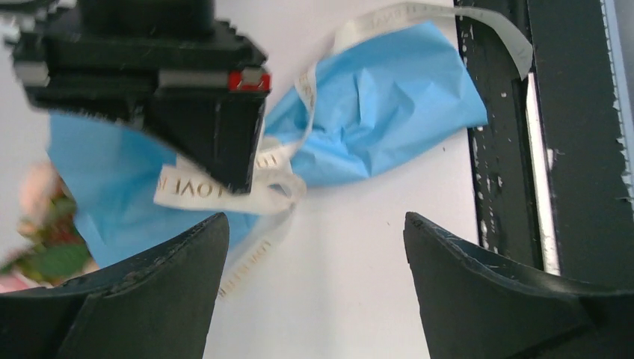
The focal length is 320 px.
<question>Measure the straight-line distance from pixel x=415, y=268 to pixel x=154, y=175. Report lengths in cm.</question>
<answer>Close to 27.4 centimeters.</answer>
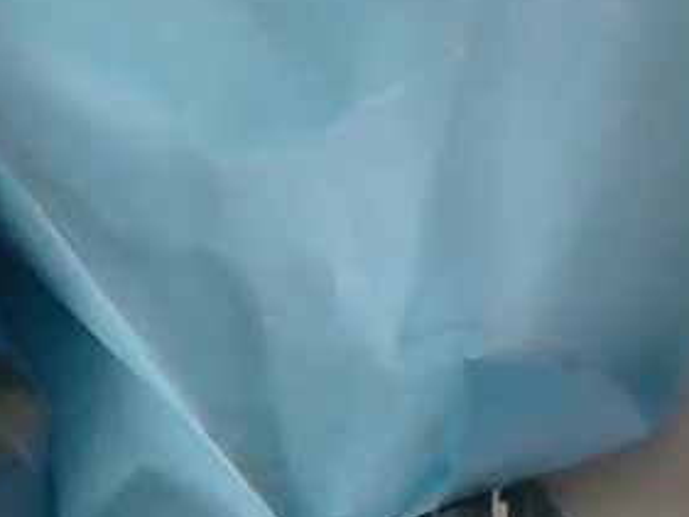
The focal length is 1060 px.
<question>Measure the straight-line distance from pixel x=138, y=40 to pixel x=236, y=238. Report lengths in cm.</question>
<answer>Close to 2.6 centimeters.</answer>
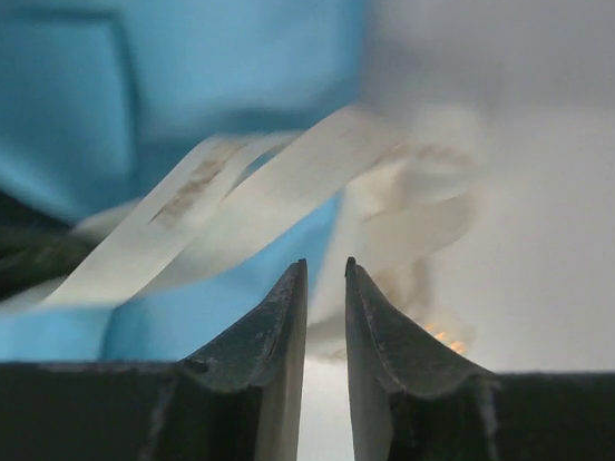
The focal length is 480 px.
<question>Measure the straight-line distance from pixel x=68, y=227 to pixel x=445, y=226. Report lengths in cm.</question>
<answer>Close to 16.7 centimeters.</answer>
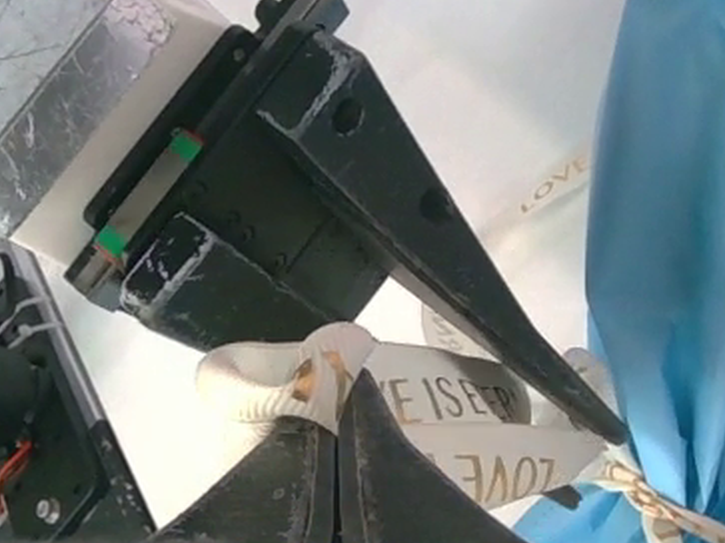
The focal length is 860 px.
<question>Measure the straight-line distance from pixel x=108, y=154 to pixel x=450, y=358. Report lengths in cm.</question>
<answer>Close to 8.4 centimeters.</answer>
